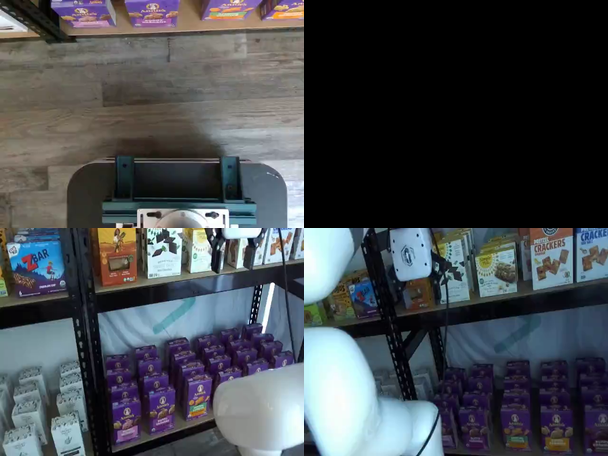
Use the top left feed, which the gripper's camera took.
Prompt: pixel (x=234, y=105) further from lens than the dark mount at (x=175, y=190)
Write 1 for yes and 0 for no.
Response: 1

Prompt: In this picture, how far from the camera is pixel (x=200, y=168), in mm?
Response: 659 millimeters

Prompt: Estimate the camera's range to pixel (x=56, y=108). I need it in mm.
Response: 997 millimeters

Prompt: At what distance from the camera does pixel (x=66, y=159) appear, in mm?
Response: 995 millimeters

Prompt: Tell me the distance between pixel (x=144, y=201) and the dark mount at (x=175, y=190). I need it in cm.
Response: 9.4 centimeters

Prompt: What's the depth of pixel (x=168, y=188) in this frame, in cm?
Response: 66.1 centimeters

